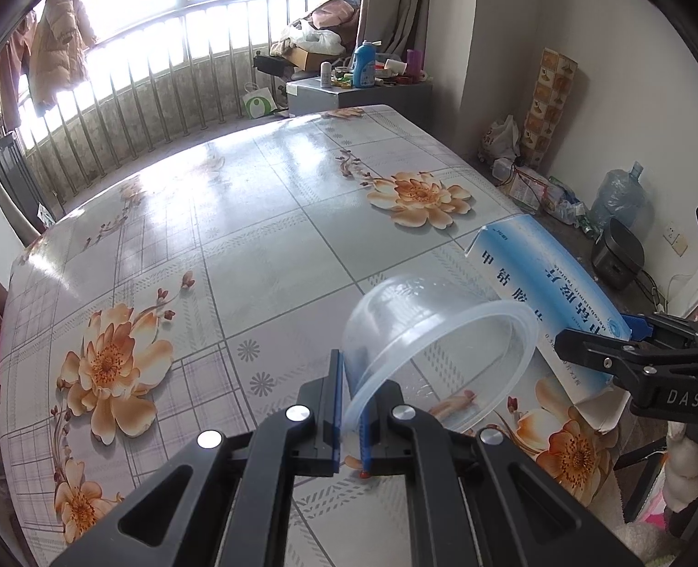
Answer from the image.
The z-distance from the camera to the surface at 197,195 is 27.1 centimeters.
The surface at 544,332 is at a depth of 14.3 centimeters.
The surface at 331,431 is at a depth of 7.1 centimeters.
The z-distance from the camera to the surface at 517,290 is 16.1 centimeters.
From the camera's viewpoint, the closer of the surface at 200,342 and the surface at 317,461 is the surface at 317,461.
